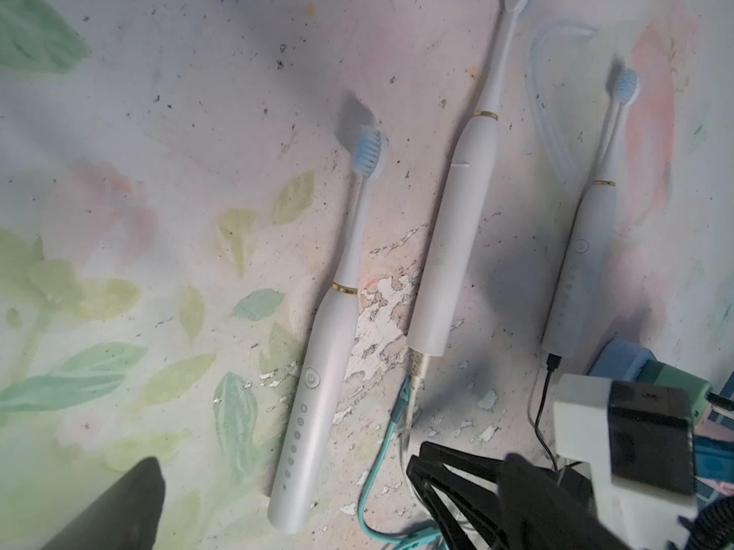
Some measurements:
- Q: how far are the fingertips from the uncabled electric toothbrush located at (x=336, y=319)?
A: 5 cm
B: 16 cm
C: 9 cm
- C
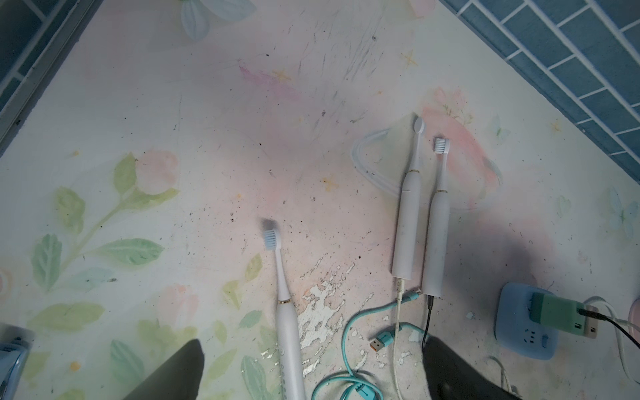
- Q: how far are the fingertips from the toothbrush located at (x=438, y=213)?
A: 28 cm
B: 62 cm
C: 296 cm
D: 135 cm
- A
